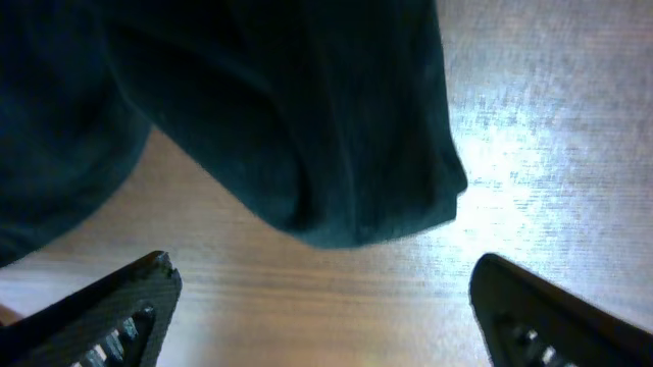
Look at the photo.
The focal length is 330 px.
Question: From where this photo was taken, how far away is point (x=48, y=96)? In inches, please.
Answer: About 4.0 in.

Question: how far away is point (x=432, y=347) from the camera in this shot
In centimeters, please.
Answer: Point (x=432, y=347) sits about 20.7 cm away.

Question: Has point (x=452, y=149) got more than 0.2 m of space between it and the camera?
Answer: No.

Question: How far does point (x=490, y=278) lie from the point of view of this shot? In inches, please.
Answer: 3.4 in, roughly.

